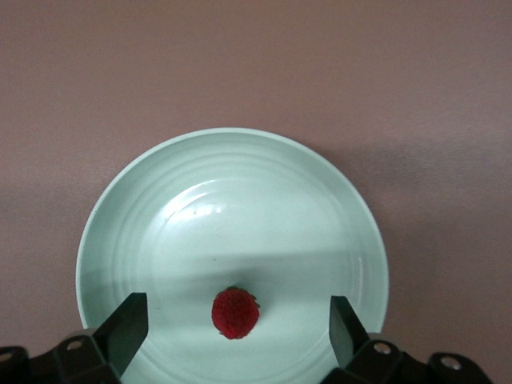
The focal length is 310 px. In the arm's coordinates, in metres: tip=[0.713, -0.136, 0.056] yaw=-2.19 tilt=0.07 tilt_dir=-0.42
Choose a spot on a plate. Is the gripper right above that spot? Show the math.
Plate: pixel (240, 200)
Where the gripper would land: (244, 288)
Error right in the image: about -0.002 m
Error up in the image: about 0.058 m
Image right, in the arm's axes = (cos(yaw), sin(yaw)) = (cos(-2.19), sin(-2.19)) = (-0.580, -0.814)
Image up, in the arm's axes = (-sin(yaw), cos(yaw)) = (0.814, -0.580)
Move = error right * image right + error up * image up = -0.002 * (-0.580, -0.814) + 0.058 * (0.814, -0.580) = (0.048, -0.032) m
Target = tip + move = (0.713, -0.136) + (0.048, -0.032) = (0.761, -0.168) m
Distance to move = sqrt(0.048^2 + (-0.032)^2) = 0.058 m
Lined up (within 0.02 m)? 0.058 >= 0.02, so no
